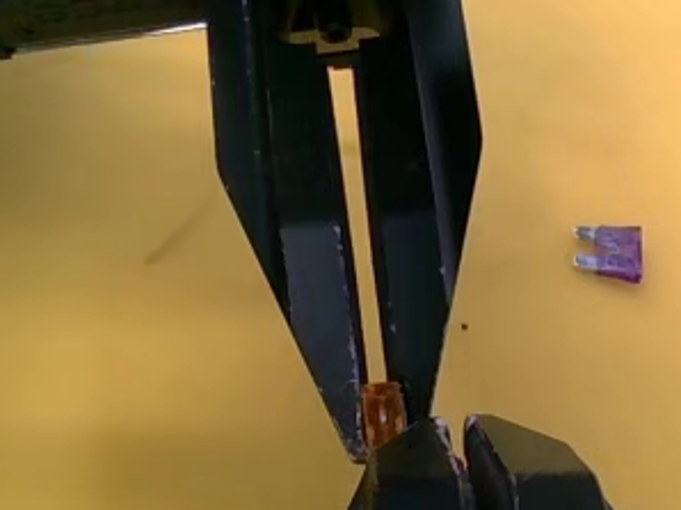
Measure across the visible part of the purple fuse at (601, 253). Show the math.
Actual size ≈ 1.9 cm
Edges: (574, 253), (641, 253)
Apparent size = 641 − 574 = 67 px
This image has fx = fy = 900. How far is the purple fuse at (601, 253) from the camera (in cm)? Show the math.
Depth = focal length × actual size ÷ apparent size = 900 × 1.9 ÷ 67 = 25.5 cm
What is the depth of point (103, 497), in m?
0.180
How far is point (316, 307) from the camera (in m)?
0.115
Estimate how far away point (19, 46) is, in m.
0.139
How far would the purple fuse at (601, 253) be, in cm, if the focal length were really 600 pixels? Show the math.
Depth = focal length × actual size ÷ apparent size = 600 × 1.9 ÷ 67 = 17.0 cm
